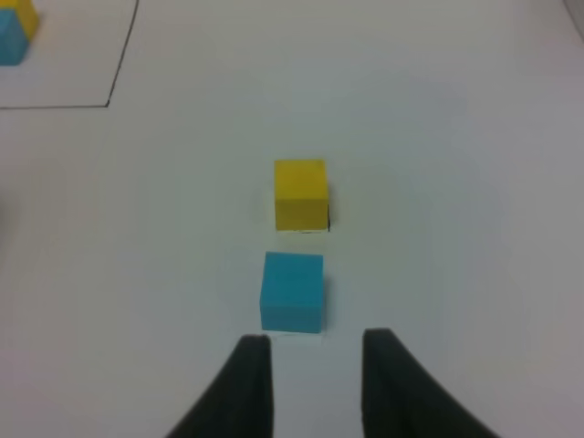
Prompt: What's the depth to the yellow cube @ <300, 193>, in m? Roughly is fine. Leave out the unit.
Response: 0.42

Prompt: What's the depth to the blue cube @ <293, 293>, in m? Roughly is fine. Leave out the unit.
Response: 0.37

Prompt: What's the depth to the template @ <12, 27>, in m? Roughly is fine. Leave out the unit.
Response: 0.58

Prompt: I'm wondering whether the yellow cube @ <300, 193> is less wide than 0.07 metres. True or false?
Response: True

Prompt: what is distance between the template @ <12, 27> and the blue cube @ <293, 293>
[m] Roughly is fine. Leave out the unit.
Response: 0.43

